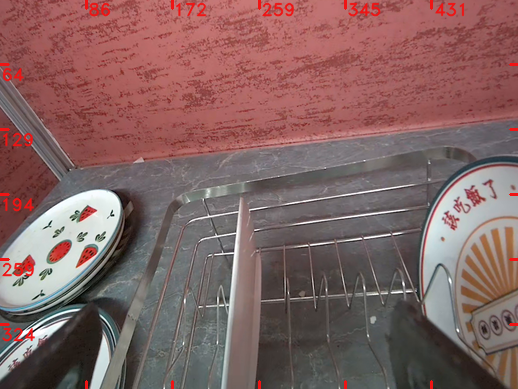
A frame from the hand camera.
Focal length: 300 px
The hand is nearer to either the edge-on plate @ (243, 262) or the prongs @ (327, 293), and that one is the edge-on plate.
